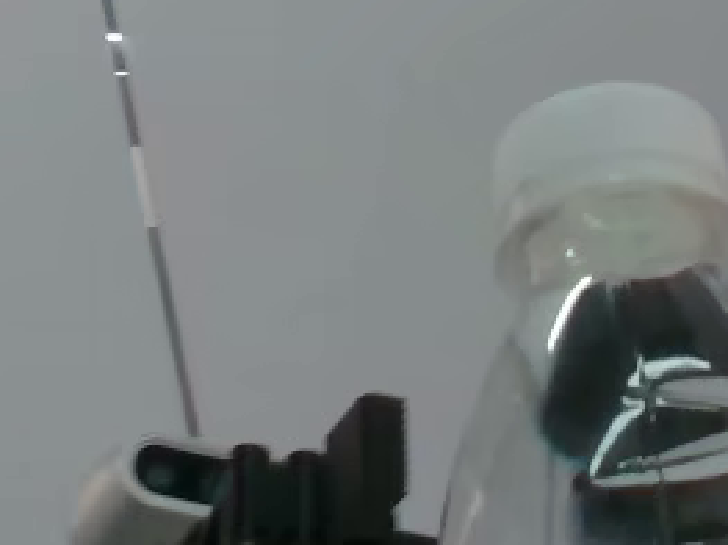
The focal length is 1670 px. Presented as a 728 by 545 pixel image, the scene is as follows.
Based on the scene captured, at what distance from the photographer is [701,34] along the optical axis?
37.24 inches

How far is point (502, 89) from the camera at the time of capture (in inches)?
36.24

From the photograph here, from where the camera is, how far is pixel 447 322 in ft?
2.981

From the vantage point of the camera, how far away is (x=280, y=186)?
89.2cm

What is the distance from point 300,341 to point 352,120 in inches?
4.85

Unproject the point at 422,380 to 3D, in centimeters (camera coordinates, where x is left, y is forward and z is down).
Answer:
(-3.1, 90.4, 5.8)

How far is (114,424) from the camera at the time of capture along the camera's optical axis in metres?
0.866

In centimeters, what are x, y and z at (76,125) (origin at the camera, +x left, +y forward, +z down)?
(15.0, 86.7, -7.7)

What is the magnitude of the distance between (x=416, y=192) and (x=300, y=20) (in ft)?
0.368

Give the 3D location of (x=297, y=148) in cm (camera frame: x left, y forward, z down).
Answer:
(3.6, 89.5, -6.7)

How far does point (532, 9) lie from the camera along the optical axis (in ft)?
3.040

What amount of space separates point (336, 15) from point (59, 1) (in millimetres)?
148

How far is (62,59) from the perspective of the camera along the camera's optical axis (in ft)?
2.844

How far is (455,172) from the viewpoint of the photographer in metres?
0.913

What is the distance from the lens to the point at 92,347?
0.865 metres

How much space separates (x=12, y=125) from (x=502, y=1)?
276 millimetres

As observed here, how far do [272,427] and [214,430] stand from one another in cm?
3.1
